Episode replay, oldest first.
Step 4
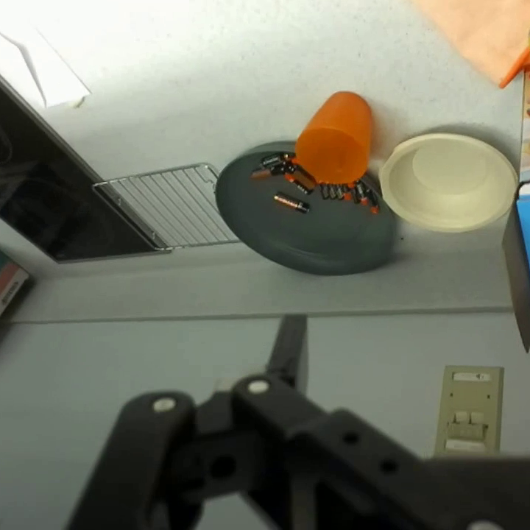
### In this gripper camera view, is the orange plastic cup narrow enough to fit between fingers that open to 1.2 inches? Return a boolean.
False

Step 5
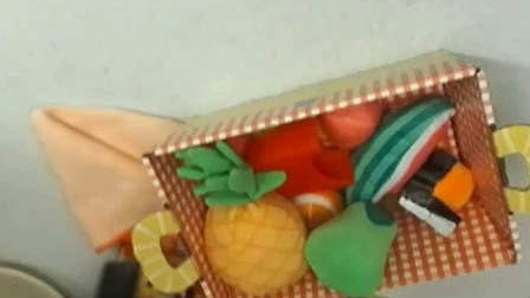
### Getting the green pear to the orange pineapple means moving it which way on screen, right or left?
Left

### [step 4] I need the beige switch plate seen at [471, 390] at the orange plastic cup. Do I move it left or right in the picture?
Left

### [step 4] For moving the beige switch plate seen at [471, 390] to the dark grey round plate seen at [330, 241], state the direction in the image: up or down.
Up

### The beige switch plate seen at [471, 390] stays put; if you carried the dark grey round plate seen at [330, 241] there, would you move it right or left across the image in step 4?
Right

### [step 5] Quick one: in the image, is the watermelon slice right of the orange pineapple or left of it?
Right

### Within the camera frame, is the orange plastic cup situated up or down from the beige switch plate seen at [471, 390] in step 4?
Up

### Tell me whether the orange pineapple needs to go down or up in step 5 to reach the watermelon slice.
Up

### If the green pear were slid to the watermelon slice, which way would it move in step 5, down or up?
Up

